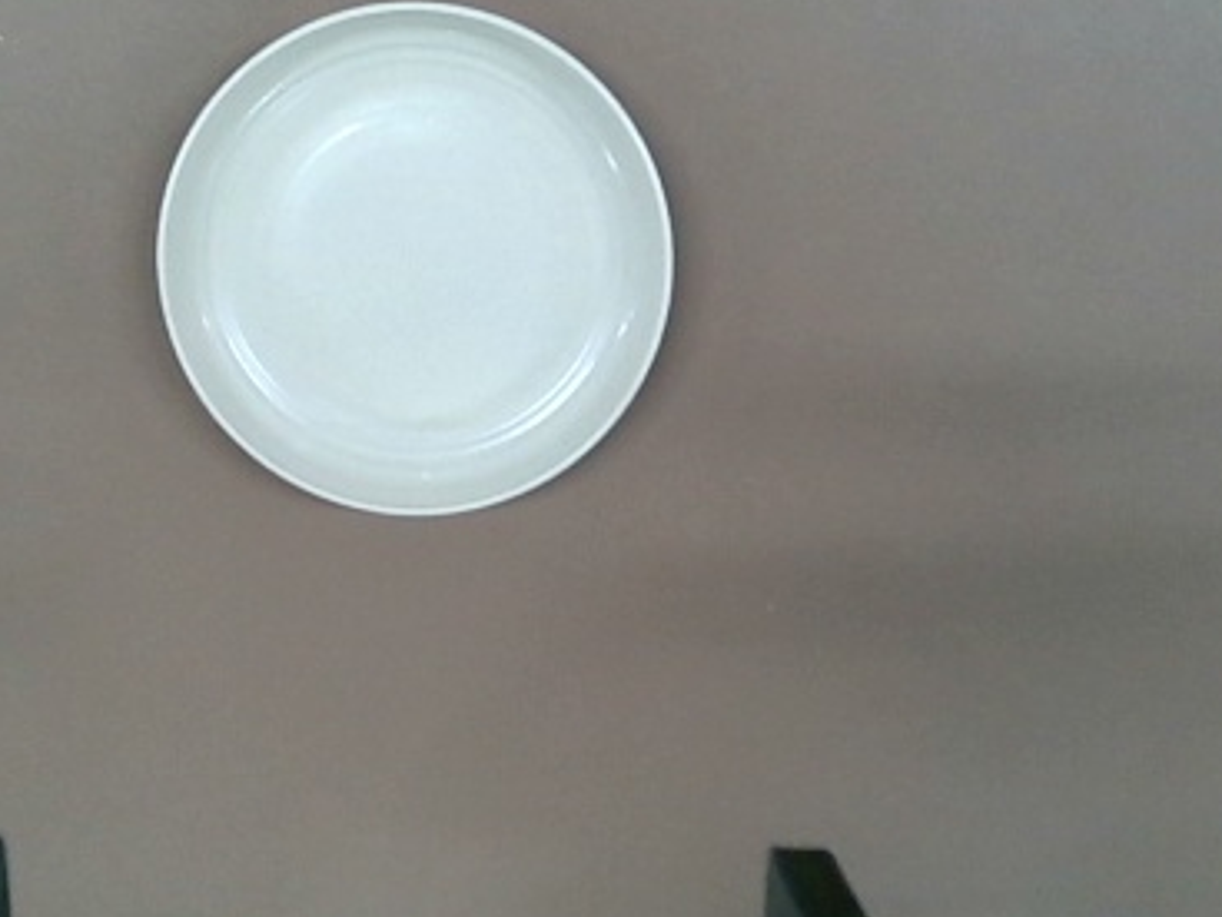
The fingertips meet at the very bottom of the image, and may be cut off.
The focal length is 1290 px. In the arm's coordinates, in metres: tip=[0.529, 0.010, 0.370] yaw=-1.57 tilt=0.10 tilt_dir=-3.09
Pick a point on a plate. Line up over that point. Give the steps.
Plate: pixel (413, 257)
Spot straight below the gripper: (441, 359)
Offset right in the image ≈ -0.010 m
Offset up in the image ≈ 0.041 m
Image right, in the arm's axes = (cos(yaw), sin(yaw)) = (cos(-1.57), sin(-1.57)) = (0.001, -1.000)
Image up, in the arm's axes = (-sin(yaw), cos(yaw)) = (1.000, 0.001)
Move = offset right · image right + offset up · image up = -0.010 · (0.001, -1.000) + 0.041 · (1.000, 0.001) = (0.041, 0.010) m
New position = tip + move = (0.529, 0.010) + (0.041, 0.010) = (0.570, 0.020) m
Distance to move = √(0.041² + 0.010²) = 0.042 m
Lined up before moving (within 0.02 m)? 0.042 ≥ 0.02, so no
